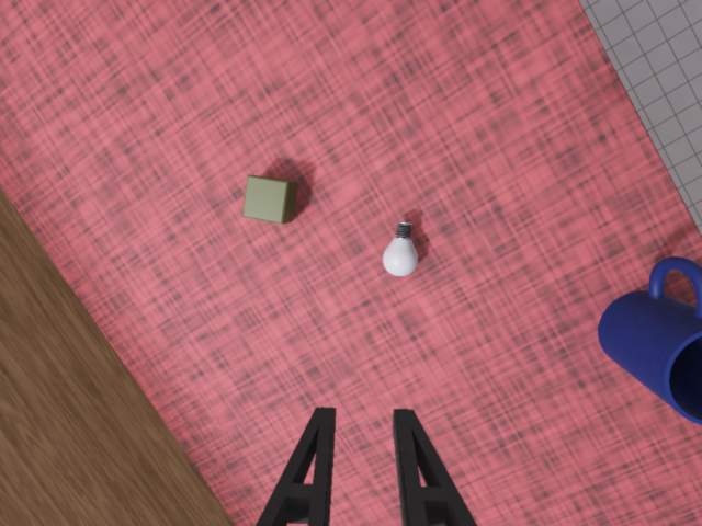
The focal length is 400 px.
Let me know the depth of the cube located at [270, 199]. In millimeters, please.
I'd say 328 mm.

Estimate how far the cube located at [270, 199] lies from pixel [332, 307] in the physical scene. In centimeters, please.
Looks like 11.5 cm.

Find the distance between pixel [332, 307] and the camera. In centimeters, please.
Around 37.4 cm.

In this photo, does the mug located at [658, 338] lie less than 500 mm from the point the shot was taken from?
Yes

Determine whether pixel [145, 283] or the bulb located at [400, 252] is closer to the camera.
The closer one is the bulb located at [400, 252].

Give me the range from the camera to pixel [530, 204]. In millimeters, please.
337 mm or so.

